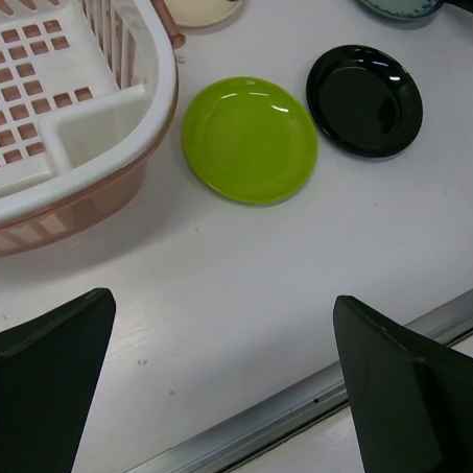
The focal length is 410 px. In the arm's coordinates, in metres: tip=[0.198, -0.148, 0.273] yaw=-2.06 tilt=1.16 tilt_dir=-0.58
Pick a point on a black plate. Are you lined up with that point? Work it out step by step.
Black plate: pixel (364, 99)
Where the gripper would land, going straight down: (176, 340)
Gap right in the picture ≈ 0.213 m
Gap up in the picture ≈ 0.291 m
Picture right, in the arm's axes = (cos(yaw), sin(yaw)) = (cos(-2.06), sin(-2.06)) = (-0.470, -0.883)
Picture up, in the arm's axes = (-sin(yaw), cos(yaw)) = (0.883, -0.470)
Move = gap right × picture right + gap up × picture up = 0.213 × (-0.470, -0.883) + 0.291 × (0.883, -0.470) = (0.157, -0.325) m
New position = tip + move = (0.198, -0.148) + (0.157, -0.325) = (0.355, -0.473) m
Distance to move = √(0.157² + (-0.325)²) = 0.361 m
Lined up (within 0.02 m)? 0.361 ≥ 0.02, so no
